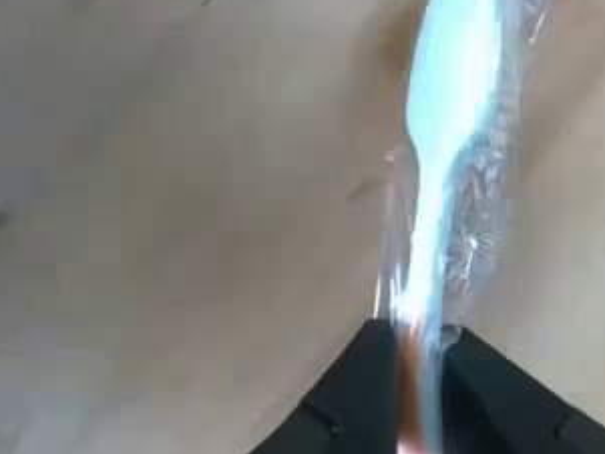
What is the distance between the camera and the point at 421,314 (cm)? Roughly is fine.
11 cm
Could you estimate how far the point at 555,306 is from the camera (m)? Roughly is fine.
0.13 m
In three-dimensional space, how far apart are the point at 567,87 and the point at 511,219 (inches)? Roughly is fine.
1 in
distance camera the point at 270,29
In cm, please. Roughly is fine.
11 cm
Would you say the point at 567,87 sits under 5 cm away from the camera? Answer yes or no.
no
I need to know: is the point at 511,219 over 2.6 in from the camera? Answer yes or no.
yes
